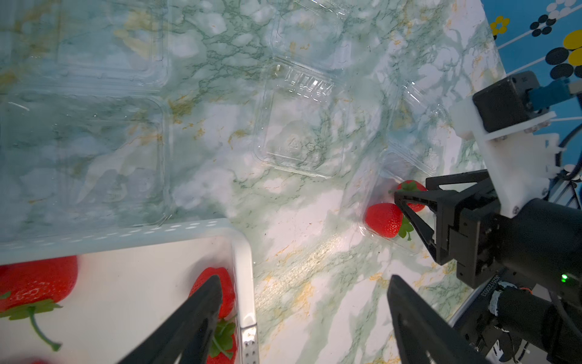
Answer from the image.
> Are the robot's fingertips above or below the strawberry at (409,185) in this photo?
below
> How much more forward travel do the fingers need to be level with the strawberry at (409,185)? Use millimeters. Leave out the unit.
173
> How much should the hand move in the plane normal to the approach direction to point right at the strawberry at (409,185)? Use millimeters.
right 145 and down 50
